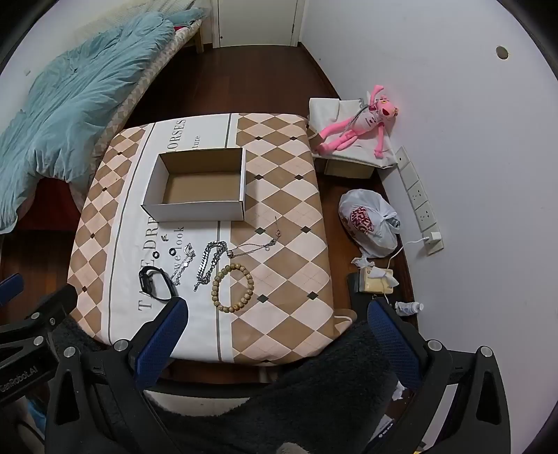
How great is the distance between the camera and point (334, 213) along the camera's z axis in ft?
3.054

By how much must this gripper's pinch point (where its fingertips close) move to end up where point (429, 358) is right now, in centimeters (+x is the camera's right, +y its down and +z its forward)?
(5.6, 0.8, -7.4)

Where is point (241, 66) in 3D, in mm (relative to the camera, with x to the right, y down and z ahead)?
(-307, -1472, 1407)

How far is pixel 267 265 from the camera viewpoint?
1.205ft

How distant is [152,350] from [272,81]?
1764 mm

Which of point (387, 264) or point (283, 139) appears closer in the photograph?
point (283, 139)

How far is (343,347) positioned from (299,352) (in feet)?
0.245

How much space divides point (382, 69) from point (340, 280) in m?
0.987

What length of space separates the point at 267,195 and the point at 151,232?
243 mm

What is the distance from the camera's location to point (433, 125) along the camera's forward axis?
52.1 centimetres

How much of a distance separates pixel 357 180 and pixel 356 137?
0.217m

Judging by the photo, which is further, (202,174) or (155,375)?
(202,174)

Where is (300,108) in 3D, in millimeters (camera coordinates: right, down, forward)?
(148, -843, 1216)

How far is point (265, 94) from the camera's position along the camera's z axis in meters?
1.246

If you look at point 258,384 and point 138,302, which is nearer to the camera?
point 138,302

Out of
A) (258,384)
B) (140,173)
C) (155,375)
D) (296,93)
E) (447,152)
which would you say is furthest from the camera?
(296,93)

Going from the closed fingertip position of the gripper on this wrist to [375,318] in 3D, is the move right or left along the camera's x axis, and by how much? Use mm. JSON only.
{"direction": "right", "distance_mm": 49}

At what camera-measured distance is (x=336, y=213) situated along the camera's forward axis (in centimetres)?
93.2

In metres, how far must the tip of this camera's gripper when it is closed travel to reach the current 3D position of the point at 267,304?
0.227

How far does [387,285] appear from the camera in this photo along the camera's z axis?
2.392 ft

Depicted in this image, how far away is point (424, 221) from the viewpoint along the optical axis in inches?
25.89

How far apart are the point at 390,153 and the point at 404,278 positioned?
0.534m

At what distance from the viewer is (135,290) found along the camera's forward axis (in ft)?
1.067

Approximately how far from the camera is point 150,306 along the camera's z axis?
319 mm

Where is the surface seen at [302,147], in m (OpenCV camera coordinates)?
(0.058, -0.213, 0.474)

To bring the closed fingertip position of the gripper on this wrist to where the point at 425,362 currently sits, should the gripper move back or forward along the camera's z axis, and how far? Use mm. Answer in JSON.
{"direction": "back", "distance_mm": 74}

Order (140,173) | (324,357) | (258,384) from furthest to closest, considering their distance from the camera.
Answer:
(140,173) → (258,384) → (324,357)
